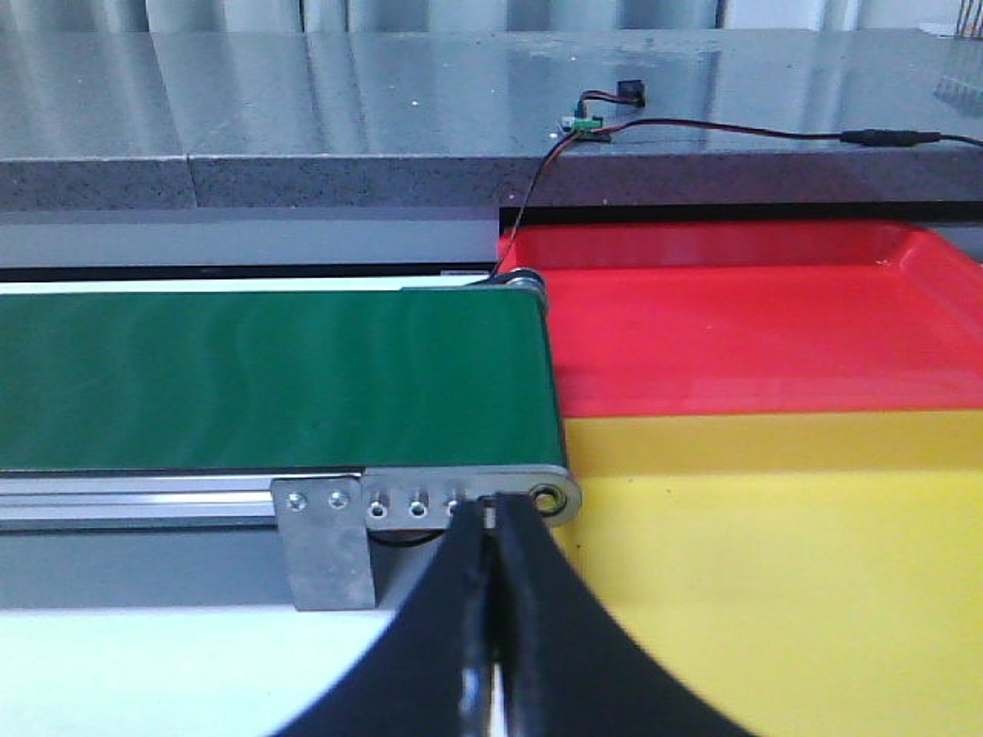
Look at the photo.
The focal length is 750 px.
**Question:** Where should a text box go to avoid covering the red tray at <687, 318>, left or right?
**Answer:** left

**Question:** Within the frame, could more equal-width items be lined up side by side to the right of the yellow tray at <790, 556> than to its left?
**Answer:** no

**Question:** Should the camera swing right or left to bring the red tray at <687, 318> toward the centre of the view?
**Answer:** right

